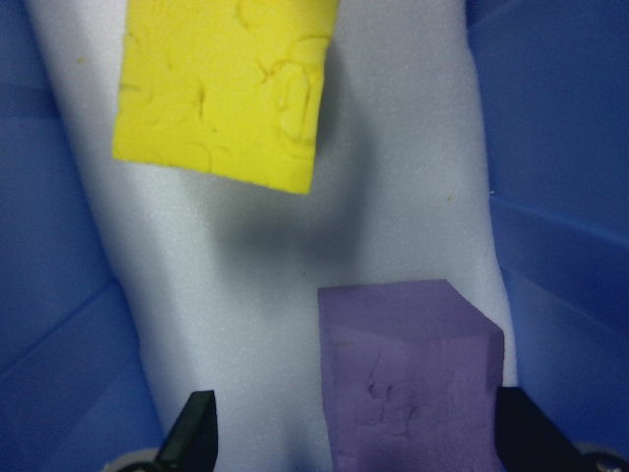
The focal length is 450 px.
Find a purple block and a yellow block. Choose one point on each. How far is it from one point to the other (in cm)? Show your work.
Purple block: pixel (408, 375), depth ≈ 15.0 cm
Yellow block: pixel (226, 88), depth ≈ 13.1 cm
Offset across the image ≈ 10.5 cm
Depth offset = 15.0 − 13.1 = 1.9 cm
Straight-line distance = √(offset across the image² + depth offset²) = √(10.5² + 1.9²) = 10.7 cm
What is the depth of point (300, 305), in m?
0.208
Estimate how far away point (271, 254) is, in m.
0.204
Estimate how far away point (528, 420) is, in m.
0.120
